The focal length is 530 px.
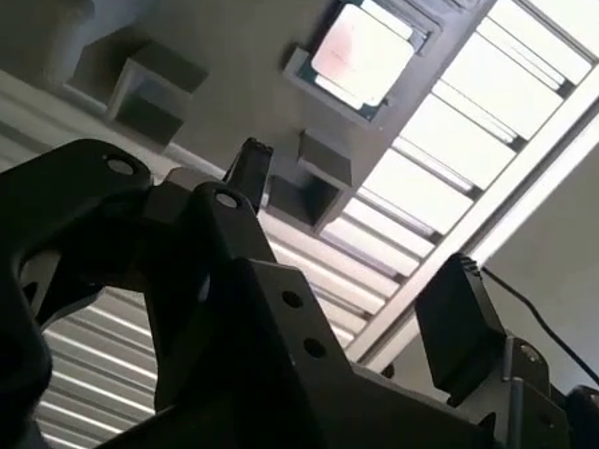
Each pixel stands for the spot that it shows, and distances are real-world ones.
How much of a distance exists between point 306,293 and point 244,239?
17 mm

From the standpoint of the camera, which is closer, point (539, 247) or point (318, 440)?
point (318, 440)

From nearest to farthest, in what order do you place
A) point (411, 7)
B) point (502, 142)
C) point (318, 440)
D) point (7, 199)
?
point (318, 440), point (7, 199), point (411, 7), point (502, 142)

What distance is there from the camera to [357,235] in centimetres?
34.8

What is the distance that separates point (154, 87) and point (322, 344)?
25.0 cm

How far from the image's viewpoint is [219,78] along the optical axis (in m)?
0.293

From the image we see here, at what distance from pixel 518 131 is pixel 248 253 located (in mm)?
259

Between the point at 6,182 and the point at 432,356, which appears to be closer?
the point at 6,182

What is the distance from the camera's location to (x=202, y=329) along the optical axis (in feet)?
0.301

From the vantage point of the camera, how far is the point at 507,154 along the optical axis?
313mm

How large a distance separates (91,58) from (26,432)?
268 millimetres

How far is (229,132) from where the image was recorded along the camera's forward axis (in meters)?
0.309

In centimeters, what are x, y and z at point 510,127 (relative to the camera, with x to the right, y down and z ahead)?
(12.5, -5.7, 30.5)

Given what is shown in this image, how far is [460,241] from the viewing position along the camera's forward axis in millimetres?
345

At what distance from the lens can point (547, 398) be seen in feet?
0.309

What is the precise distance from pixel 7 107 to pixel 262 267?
0.946 feet

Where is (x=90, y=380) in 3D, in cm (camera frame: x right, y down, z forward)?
(-16.6, 12.4, 42.8)

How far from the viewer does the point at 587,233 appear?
130.1 centimetres

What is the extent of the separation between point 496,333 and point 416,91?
198 mm

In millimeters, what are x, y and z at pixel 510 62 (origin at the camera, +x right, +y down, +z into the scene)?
(117, -90, 286)

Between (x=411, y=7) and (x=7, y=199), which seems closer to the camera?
(x=7, y=199)

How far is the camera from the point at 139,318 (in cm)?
39.4

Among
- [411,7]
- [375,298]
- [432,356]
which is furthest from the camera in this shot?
[375,298]
